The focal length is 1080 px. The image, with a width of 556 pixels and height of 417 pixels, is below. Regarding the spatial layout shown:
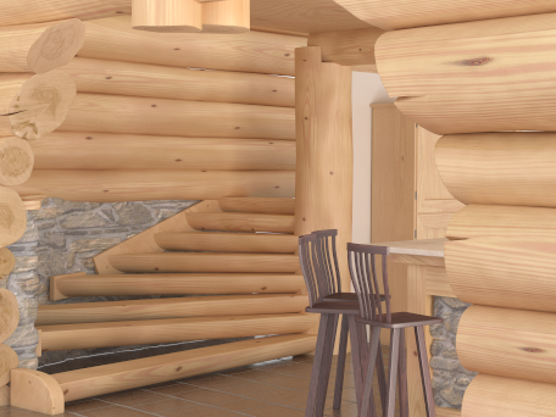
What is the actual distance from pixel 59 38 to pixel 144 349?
4081 millimetres

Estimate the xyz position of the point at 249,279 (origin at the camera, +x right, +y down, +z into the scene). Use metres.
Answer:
(-0.26, 0.66, 10.15)

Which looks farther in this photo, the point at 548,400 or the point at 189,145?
the point at 189,145

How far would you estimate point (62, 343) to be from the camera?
8.80m

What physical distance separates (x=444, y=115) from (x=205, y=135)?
6.43 meters

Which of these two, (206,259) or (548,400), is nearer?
(548,400)

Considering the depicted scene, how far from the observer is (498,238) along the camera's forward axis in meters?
4.59

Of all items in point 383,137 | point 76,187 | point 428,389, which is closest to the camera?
point 428,389

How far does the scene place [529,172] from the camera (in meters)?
4.58

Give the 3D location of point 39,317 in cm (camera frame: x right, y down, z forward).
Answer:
(-196, 90, 930)

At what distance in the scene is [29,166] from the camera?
26.8 feet

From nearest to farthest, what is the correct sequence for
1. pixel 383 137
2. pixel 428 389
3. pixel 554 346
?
pixel 554 346, pixel 428 389, pixel 383 137

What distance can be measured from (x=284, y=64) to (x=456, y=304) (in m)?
5.21

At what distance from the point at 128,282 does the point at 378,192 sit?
2600mm

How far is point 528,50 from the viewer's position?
14.5 feet

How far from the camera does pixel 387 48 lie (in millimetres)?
5043

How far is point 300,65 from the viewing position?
10.3 m

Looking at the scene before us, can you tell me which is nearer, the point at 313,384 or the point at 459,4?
the point at 459,4

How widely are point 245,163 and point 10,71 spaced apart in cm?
379

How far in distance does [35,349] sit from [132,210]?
2.30m

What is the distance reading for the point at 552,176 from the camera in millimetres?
4495

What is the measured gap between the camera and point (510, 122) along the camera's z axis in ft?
15.1

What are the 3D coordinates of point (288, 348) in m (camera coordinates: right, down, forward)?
(0.10, 1.26, 9.86)
